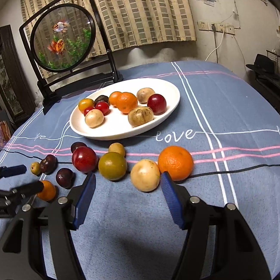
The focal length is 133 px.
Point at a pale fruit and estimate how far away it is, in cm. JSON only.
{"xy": [145, 176], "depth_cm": 14.2}
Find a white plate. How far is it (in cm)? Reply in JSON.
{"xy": [115, 134], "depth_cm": 19.6}
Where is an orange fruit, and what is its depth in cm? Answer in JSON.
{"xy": [46, 190], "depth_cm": 16.3}
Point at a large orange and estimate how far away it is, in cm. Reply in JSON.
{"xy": [175, 162], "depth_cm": 13.7}
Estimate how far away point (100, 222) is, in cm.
13.8
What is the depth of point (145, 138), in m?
0.219
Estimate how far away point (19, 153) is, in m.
0.307
